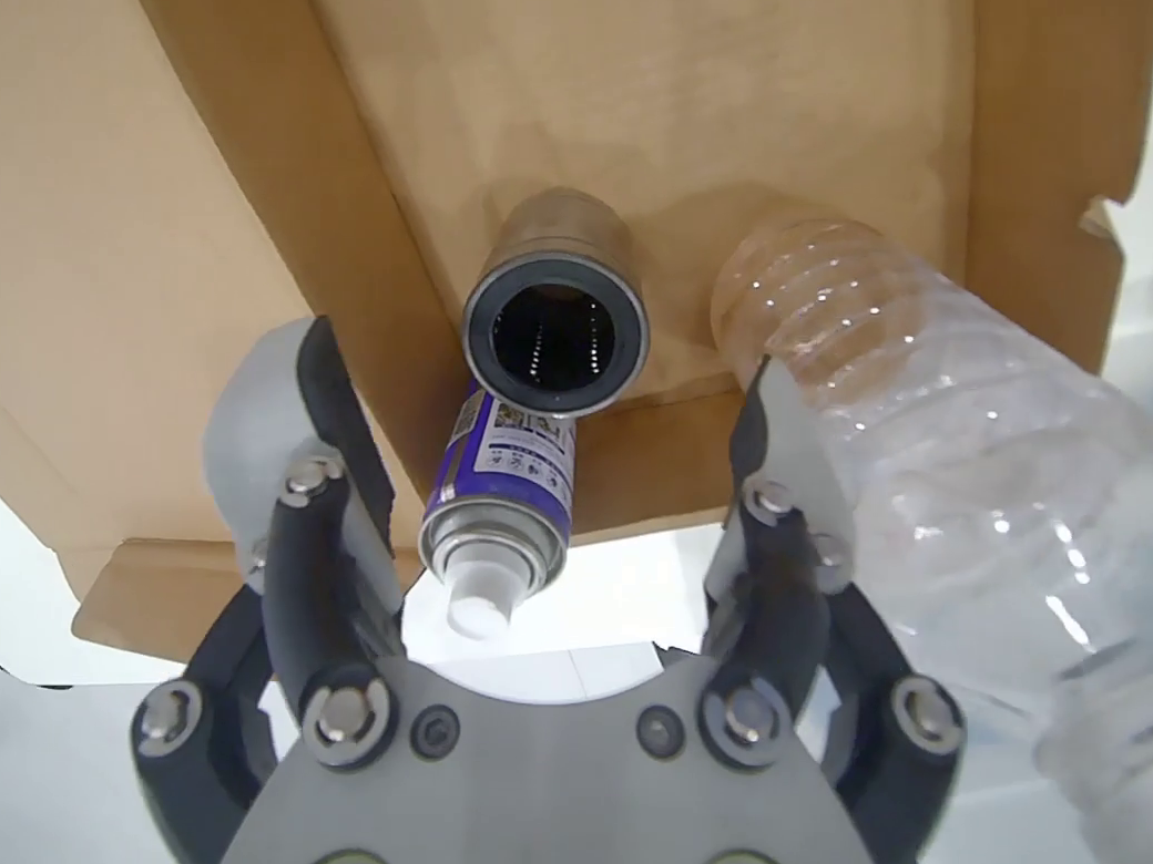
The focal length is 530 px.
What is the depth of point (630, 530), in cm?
18.5
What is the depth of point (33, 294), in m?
0.180
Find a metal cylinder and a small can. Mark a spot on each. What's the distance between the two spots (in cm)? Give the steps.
Metal cylinder: pixel (518, 335), depth ≈ 16.0 cm
Small can: pixel (493, 537), depth ≈ 14.1 cm
Difference in the image plane ≈ 5.5 cm
Depth difference = 16.0 − 14.1 = 1.9 cm
Total distance = √(difference in the image plane² + depth difference²) = √(5.5² + 1.9²) = 5.8 cm
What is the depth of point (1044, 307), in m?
0.162
